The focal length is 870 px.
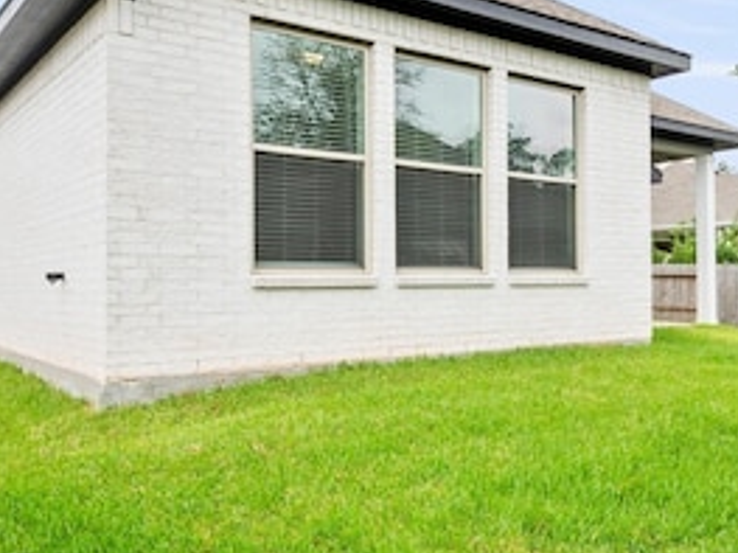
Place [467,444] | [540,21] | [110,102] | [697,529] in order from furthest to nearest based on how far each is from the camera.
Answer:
[540,21] > [110,102] > [467,444] > [697,529]

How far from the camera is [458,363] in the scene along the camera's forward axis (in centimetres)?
755

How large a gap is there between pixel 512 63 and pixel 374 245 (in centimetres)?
246

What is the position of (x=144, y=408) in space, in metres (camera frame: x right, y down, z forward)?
(-1.58, 0.94, 6.39)

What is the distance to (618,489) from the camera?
13.9 ft

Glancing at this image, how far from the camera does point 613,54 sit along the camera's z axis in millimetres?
9008

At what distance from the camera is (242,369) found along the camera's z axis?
272 inches

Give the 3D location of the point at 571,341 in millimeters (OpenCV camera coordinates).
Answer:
(2135, 670, 8893)

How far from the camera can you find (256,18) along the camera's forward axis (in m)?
6.98

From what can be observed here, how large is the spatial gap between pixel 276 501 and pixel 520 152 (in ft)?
17.3

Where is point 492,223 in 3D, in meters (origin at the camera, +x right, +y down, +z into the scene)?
(1.21, -0.52, 8.22)

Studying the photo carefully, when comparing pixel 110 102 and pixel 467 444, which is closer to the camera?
pixel 467 444

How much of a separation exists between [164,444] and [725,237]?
18.0 metres

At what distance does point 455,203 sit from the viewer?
8.06 m

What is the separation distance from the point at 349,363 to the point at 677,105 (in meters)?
8.79

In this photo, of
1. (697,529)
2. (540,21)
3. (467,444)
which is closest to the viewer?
(697,529)

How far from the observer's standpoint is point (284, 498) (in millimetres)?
4256

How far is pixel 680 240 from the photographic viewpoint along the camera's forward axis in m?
20.0

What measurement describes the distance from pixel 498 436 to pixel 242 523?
1.78 meters

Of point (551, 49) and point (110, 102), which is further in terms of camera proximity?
point (551, 49)

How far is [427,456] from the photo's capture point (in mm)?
4770

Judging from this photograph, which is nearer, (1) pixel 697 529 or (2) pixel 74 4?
(1) pixel 697 529

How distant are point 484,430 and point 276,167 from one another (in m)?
2.95
